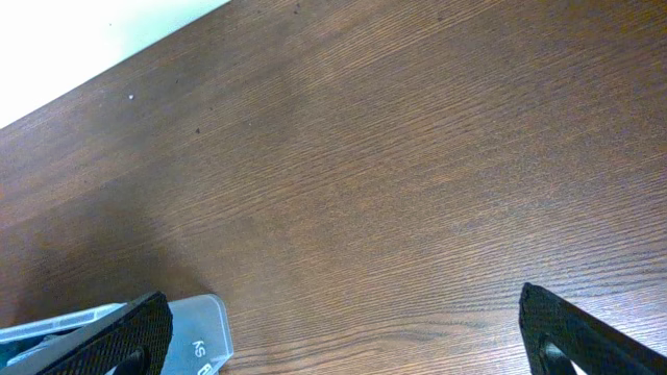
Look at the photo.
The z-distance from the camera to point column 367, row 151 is 0.344 meters.
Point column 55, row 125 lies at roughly 0.467 meters from the camera.
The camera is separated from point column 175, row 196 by 0.402 meters.
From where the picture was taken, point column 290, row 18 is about 0.382 meters away.
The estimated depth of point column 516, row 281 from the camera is 0.297 meters.
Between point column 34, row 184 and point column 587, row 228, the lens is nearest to point column 587, row 228.
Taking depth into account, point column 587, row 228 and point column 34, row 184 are 0.658 meters apart.
